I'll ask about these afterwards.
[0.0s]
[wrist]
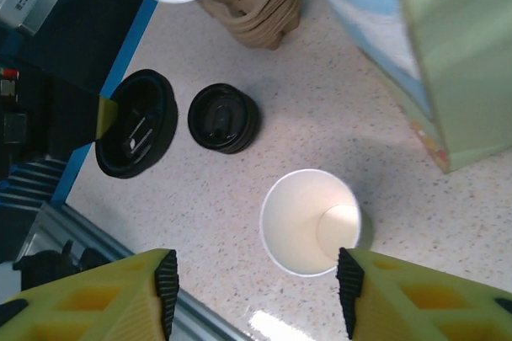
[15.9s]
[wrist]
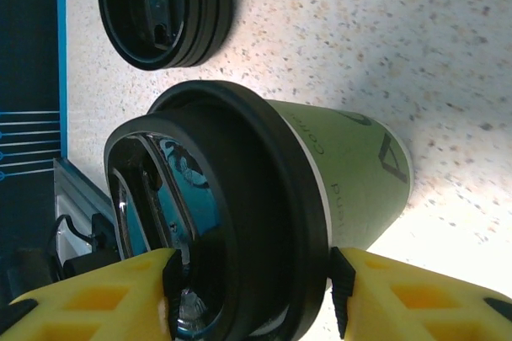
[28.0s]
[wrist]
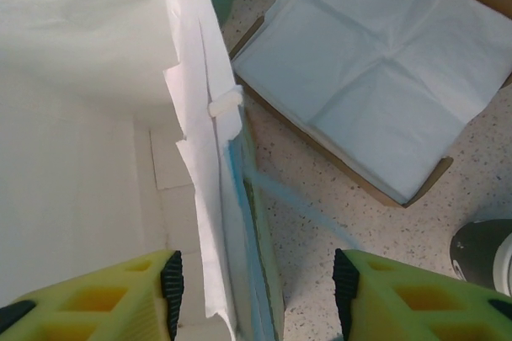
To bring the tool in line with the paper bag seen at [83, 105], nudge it left.
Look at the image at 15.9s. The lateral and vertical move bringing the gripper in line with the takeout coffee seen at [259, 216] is 0.0 cm right and 2.1 cm up.
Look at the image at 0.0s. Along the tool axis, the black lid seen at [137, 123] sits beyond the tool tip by 19.9 cm.
